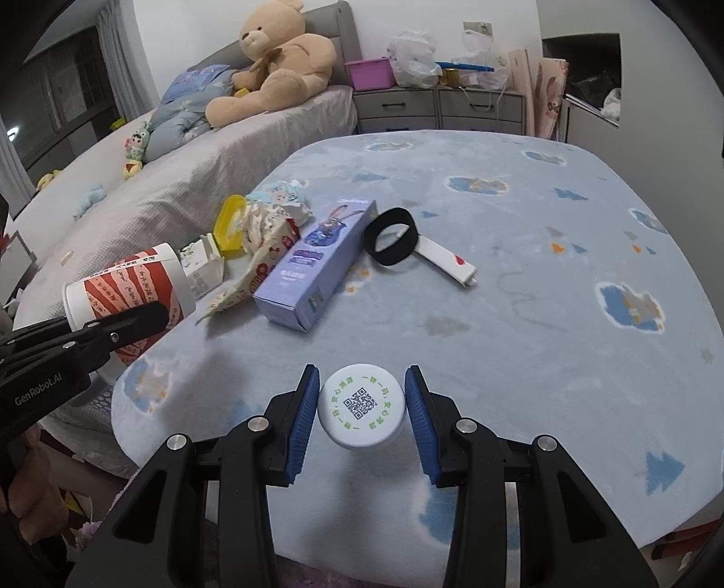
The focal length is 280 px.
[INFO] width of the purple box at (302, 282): 5 cm.
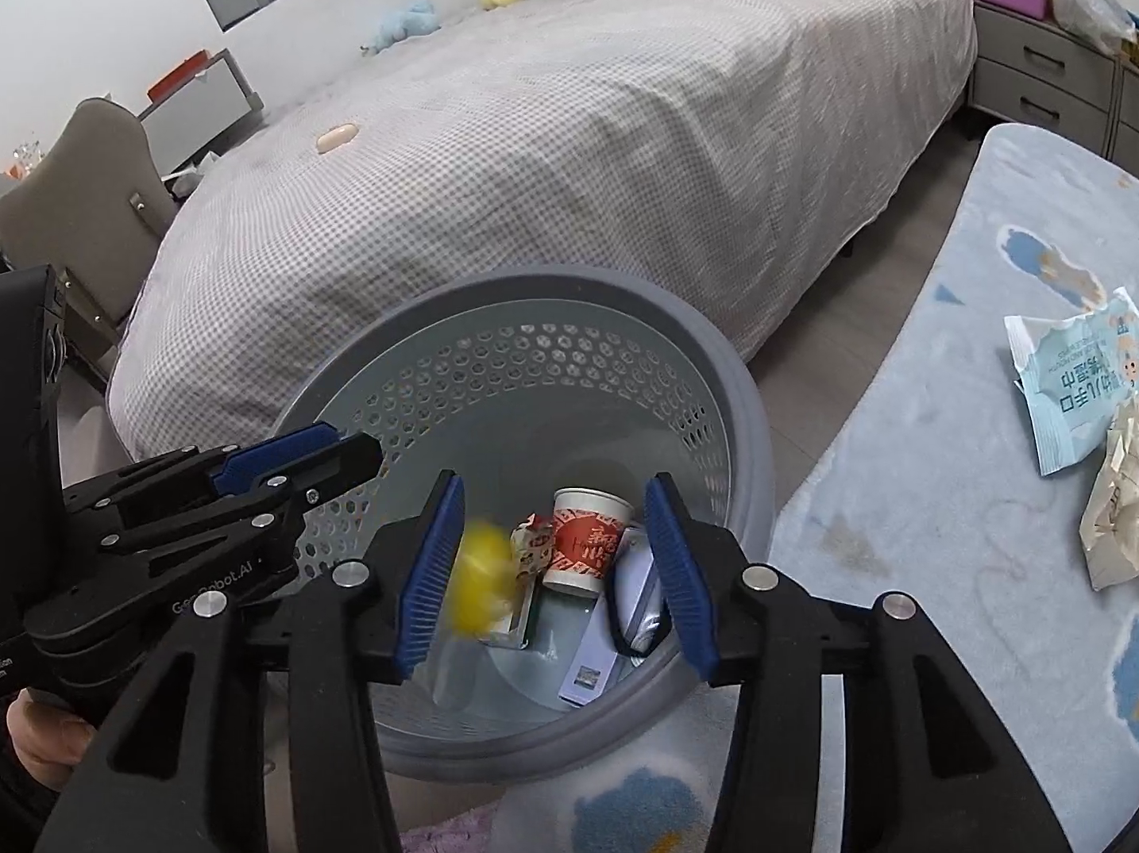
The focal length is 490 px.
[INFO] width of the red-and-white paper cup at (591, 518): 5 cm.
